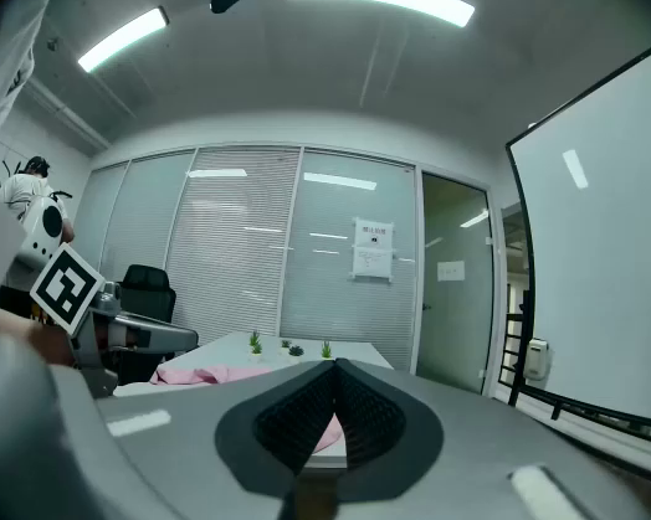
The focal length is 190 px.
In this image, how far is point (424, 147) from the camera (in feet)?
5.49

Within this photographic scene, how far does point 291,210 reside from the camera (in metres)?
1.49

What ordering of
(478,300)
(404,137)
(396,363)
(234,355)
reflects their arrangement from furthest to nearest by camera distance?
(404,137) > (478,300) > (396,363) > (234,355)

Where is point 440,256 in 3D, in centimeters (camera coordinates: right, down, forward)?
(105.5, -4.3, 155.4)

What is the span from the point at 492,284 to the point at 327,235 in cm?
176.4

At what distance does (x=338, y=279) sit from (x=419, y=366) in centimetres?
105.2

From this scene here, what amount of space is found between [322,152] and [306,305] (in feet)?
4.47

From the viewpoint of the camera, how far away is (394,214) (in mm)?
1532

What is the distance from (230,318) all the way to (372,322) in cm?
109.9

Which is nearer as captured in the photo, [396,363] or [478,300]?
[396,363]

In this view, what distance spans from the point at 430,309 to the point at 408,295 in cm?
28.6

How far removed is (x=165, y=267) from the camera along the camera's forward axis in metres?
1.38

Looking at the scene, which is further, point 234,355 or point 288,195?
point 288,195

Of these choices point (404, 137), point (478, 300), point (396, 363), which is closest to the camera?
point (396, 363)

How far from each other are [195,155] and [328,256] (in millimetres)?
1680

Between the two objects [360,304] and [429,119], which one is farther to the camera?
[429,119]

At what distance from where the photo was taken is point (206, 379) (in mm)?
531

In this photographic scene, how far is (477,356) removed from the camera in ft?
4.59

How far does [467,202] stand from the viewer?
1.67 metres

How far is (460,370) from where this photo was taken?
1.38 m

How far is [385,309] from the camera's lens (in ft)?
4.58

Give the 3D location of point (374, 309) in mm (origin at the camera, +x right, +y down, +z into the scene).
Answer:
(380, 386, 1394)

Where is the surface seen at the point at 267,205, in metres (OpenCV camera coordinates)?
(-0.477, -0.451, 1.499)
